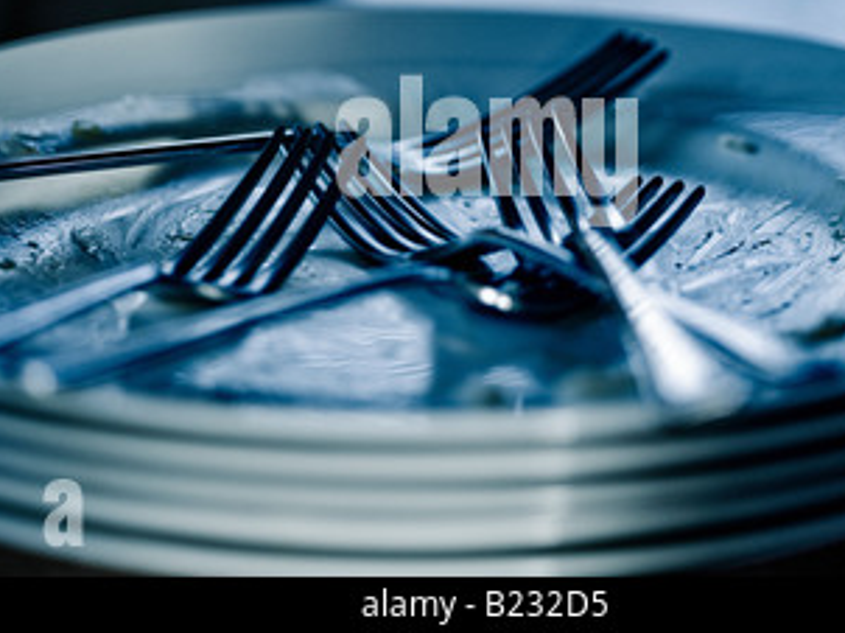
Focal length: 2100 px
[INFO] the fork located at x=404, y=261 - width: 28 mm.
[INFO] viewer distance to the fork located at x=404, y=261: 456 mm.
